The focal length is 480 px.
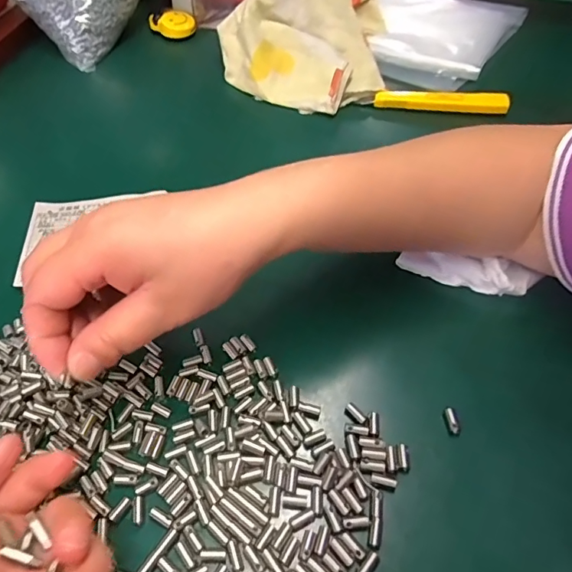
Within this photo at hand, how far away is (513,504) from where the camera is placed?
25.8cm

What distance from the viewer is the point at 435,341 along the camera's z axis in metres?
0.313

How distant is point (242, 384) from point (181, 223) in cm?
11.6

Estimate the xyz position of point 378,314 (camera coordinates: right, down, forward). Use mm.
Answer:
(58, 18, 321)

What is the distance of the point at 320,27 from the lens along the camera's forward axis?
470 mm

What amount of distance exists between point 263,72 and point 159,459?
0.363m

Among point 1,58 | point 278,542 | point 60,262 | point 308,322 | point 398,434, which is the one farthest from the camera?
point 1,58

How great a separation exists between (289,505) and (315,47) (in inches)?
15.91

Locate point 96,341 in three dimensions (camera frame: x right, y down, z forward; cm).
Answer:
(-8.5, 2.5, 20.4)

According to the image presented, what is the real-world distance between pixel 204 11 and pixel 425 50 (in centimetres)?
28.0

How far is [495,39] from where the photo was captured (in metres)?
0.503

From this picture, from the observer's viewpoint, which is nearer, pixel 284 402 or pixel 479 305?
pixel 284 402

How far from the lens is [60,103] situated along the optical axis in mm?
566

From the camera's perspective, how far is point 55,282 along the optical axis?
0.194 metres

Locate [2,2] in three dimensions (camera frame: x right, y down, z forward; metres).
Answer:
(-0.351, -0.352, 0.536)

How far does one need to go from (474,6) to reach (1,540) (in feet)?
2.072

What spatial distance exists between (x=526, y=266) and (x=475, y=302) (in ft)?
0.132

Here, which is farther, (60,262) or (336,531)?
(336,531)

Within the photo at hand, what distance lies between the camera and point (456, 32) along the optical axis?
1.653 feet

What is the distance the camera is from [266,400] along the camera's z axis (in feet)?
0.907

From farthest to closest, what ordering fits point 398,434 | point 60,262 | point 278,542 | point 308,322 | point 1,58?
point 1,58 → point 308,322 → point 398,434 → point 278,542 → point 60,262

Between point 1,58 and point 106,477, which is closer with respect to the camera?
point 106,477

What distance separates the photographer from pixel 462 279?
0.329 metres
